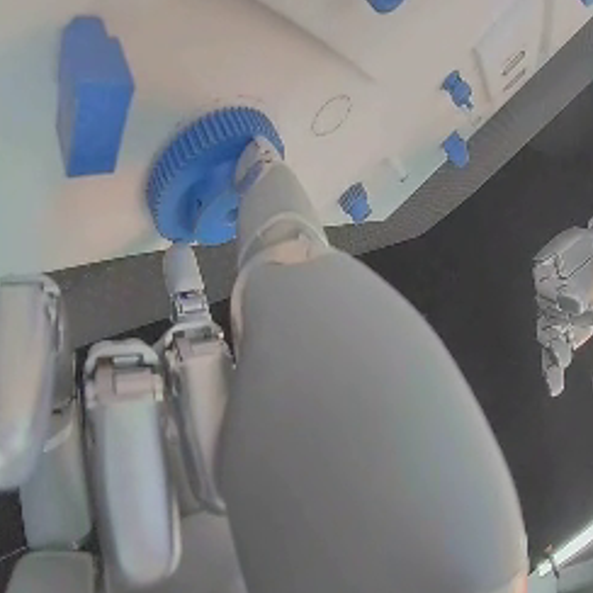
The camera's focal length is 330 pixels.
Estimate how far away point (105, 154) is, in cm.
6.4
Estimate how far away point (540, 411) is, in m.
0.803
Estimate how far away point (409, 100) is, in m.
0.176
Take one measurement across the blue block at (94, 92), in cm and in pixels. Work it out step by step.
True size ~ 3.0 cm
Edges: (94, 18), (94, 173)
Size in pixels = 173 - 18 = 155 px
